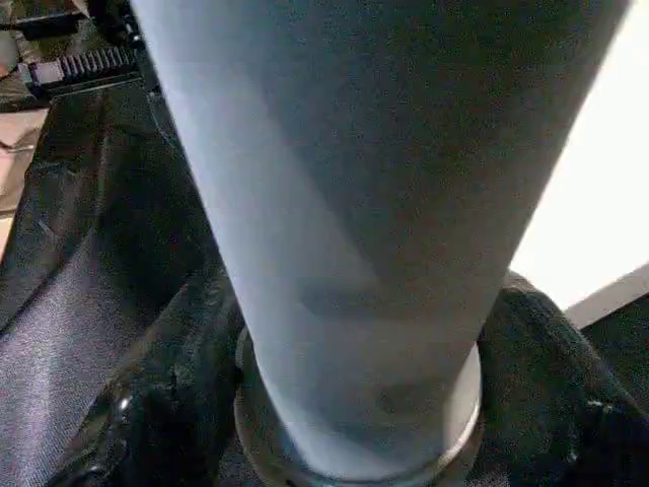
What's the depth to the spot at (452, 448)? ~8.6 cm
I want to know how far the spot at (435, 465) is from the spot at (178, 381). ~5.8 cm
How far does the camera sit from the spot at (420, 450)? ~8.4 cm
